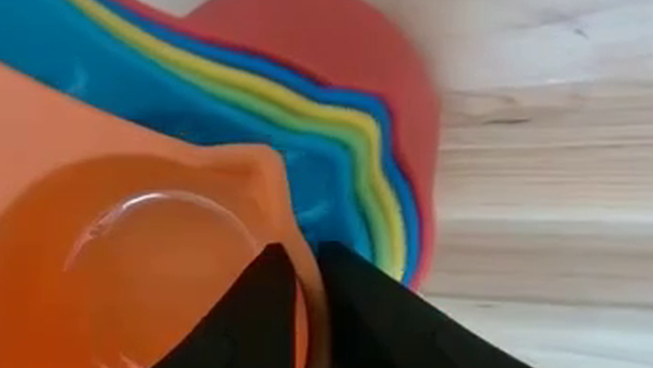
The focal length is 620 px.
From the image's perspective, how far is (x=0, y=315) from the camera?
0.319 feet

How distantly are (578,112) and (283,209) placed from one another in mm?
103

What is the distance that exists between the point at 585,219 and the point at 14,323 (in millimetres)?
152

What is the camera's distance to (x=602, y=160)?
172 millimetres

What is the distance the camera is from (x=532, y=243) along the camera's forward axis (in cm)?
19.4

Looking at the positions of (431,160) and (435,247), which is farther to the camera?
(435,247)

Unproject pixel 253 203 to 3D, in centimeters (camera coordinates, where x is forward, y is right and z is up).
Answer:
(9.9, -1.2, -0.3)

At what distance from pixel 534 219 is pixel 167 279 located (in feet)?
0.395

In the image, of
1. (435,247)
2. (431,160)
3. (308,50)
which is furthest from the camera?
(435,247)

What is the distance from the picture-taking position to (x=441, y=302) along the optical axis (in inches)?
8.59

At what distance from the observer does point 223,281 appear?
106mm

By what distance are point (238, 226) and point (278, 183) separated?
0.61 inches

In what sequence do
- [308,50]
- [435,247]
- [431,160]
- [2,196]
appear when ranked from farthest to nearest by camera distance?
[435,247] > [431,160] > [308,50] > [2,196]

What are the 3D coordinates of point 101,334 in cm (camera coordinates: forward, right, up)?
(10.6, -4.0, -2.7)

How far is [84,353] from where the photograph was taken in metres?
0.105

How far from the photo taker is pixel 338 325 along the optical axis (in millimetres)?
88

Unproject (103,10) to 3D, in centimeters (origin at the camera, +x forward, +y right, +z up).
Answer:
(10.6, -4.1, 3.2)

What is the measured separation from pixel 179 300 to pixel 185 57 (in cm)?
4.3

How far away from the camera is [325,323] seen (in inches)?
3.64

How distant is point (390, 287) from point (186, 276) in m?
0.038

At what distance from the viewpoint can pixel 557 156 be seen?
174 millimetres

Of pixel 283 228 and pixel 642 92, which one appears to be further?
pixel 642 92

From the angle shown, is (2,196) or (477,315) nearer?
(2,196)
